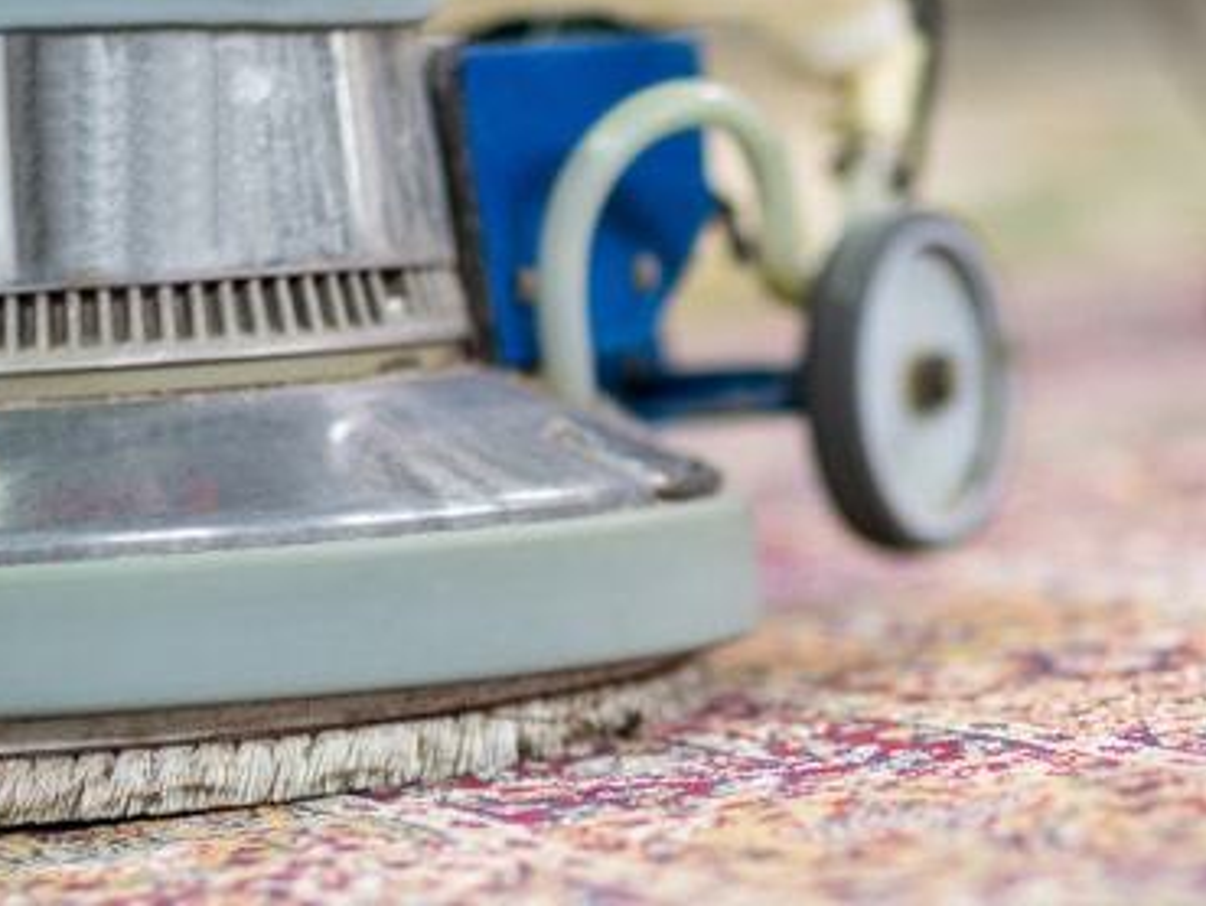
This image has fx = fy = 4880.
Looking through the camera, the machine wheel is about 1.98 meters away.
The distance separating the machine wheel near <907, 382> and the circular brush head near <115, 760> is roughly 0.40 meters.
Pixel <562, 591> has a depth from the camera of 1.78 meters.
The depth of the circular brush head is 1.73 meters.
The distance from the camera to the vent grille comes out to 1.76 meters.
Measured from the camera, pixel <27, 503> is 1.71 meters away.
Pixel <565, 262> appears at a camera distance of 1.87 meters.
